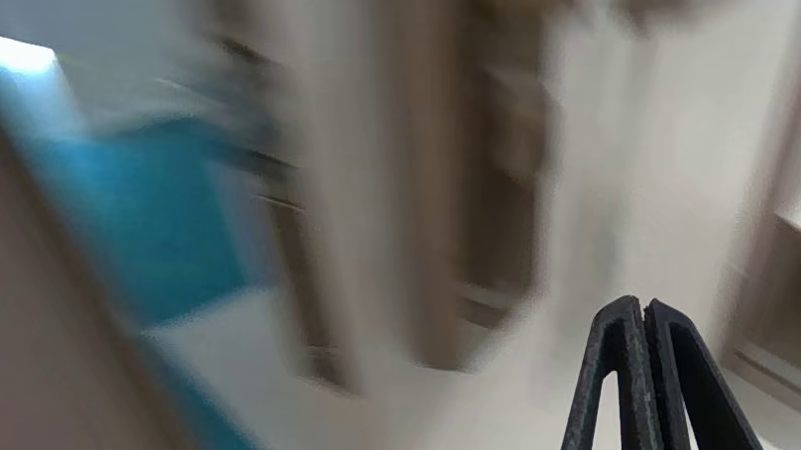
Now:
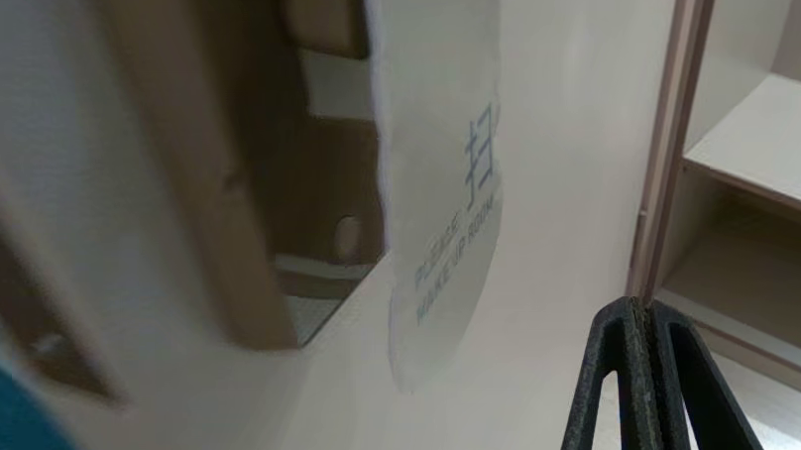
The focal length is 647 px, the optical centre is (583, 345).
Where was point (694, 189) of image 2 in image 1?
[795, 253]
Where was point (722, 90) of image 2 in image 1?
out of view
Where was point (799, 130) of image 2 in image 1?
out of view
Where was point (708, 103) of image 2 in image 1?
out of view
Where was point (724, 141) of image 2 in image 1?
out of view
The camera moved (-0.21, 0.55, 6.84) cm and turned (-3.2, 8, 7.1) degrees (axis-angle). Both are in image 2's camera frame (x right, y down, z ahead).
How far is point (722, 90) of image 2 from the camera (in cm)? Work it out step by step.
Same point in image 1: out of view, so can't triangulate
Depth by eye ≈ 116.7 cm
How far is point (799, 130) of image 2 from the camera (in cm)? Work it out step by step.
Same point in image 1: out of view, so can't triangulate
Depth by eye ≈ 126.9 cm
